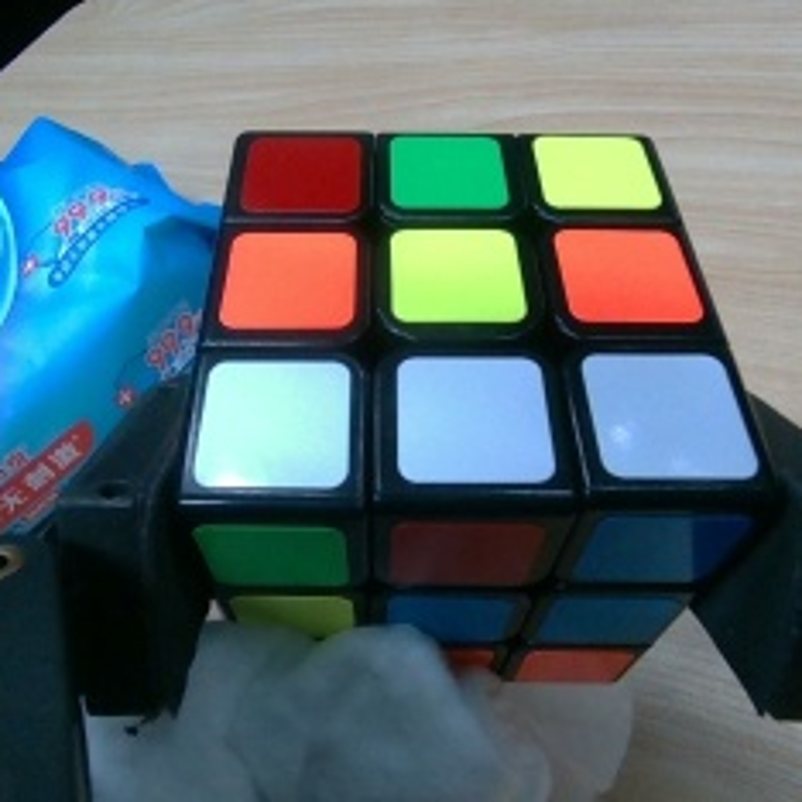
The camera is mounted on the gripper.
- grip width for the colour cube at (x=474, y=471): 6cm
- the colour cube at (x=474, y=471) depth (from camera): 7cm
